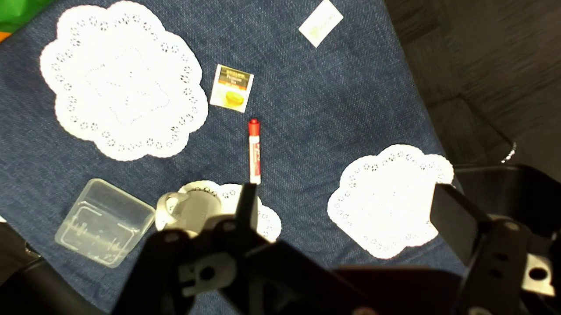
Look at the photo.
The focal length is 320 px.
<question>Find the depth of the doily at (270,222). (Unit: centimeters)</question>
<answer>63.2 centimeters</answer>
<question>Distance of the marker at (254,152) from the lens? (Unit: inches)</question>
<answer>21.7 inches</answer>
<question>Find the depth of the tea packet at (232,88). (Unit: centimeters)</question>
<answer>51.0 centimeters</answer>
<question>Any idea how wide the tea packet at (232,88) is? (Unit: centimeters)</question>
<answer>5.7 centimeters</answer>
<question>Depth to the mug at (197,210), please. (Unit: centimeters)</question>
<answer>52.8 centimeters</answer>
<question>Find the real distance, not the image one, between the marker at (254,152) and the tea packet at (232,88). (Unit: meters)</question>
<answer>0.114 meters</answer>
